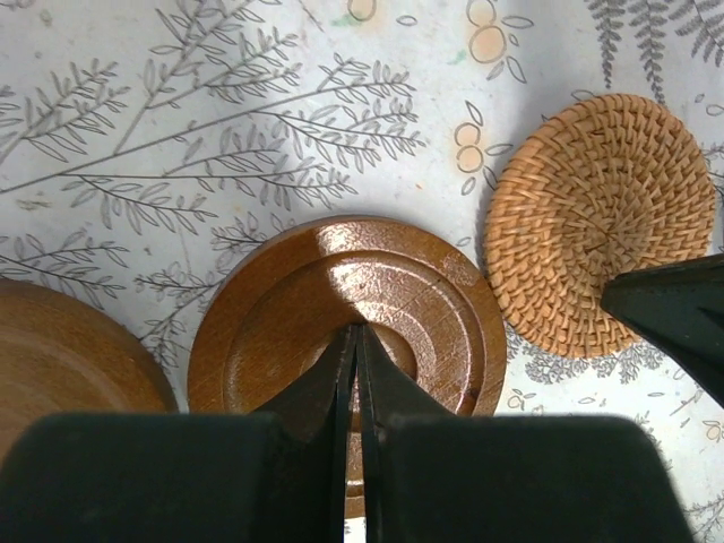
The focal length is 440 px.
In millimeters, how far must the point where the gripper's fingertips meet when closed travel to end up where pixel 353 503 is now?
65

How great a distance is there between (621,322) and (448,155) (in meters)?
0.089

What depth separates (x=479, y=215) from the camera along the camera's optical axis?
15.5 centimetres

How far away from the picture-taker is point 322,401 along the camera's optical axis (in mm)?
83

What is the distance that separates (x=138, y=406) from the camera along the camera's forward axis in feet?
0.434

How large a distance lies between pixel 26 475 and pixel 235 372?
110 millimetres

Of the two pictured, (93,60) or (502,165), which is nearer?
(93,60)

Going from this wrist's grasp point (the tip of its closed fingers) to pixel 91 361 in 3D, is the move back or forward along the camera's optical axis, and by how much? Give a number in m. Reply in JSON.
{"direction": "back", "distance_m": 0.024}

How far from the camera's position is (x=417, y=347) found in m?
0.152

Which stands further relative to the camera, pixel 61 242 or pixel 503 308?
pixel 503 308

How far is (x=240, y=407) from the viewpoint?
0.142m

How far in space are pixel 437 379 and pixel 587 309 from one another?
0.066 metres

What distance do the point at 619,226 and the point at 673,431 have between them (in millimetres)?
112

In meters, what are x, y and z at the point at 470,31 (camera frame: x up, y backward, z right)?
(0.079, -0.140, 0.034)

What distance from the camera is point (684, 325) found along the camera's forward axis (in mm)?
138

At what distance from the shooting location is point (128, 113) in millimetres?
123

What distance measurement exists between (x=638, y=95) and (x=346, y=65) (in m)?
0.108

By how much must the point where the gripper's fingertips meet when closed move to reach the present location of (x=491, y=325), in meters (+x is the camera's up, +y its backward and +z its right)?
(0.002, -0.004, 0.048)

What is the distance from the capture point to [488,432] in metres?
0.034

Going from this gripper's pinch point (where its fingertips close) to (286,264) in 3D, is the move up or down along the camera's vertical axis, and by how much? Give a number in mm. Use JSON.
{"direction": "up", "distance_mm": 23}

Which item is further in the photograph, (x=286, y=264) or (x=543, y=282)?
(x=543, y=282)

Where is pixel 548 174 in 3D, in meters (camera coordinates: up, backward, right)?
(0.036, -0.151, 0.063)

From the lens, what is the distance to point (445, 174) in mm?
149

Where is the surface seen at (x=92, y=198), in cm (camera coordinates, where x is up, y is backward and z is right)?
(2.3, -12.6, -7.9)

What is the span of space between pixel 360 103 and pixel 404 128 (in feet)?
0.053
